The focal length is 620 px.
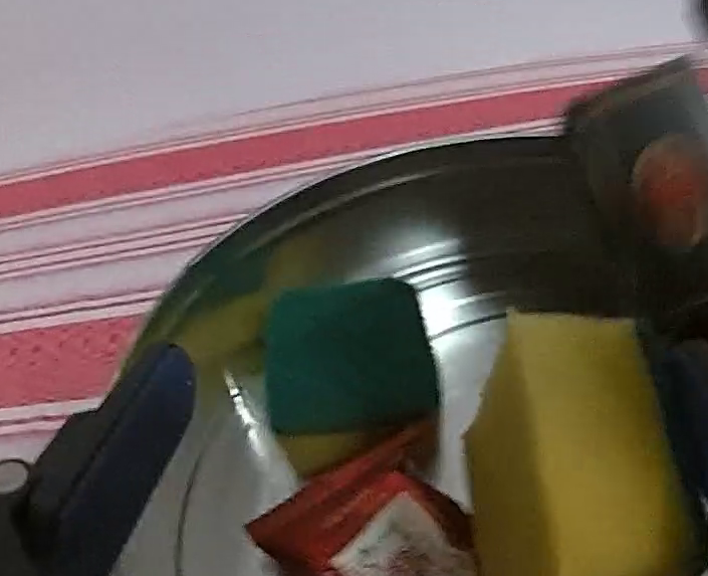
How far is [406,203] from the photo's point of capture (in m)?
0.238

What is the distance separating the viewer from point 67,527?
7.5 centimetres

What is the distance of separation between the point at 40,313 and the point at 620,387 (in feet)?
0.872

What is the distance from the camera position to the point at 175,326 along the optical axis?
18.3cm

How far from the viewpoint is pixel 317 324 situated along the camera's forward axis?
201 millimetres

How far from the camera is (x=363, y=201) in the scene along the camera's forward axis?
9.17 inches

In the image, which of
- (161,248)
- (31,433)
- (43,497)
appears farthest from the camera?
(161,248)

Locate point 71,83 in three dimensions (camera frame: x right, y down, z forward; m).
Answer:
(-0.217, -0.143, 0.413)

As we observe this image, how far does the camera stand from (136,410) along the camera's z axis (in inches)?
3.87

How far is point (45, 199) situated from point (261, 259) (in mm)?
227

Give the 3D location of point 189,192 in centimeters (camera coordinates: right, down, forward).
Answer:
(-9.8, -5.3, 35.3)

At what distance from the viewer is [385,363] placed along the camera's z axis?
188 millimetres

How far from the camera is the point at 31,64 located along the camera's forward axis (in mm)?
394

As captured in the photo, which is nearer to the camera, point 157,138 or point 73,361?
point 73,361

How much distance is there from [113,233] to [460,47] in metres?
0.317

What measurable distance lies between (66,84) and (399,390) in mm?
372

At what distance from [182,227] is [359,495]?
213 millimetres

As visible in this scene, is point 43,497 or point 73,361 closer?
point 43,497

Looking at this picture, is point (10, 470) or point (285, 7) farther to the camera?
point (285, 7)

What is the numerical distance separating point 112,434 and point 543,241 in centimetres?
18.9

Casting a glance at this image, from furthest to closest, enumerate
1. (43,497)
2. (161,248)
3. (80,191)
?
(80,191) → (161,248) → (43,497)

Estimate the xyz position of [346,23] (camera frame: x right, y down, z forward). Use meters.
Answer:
(-0.008, -0.200, 0.442)

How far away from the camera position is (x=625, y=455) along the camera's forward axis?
0.096 metres
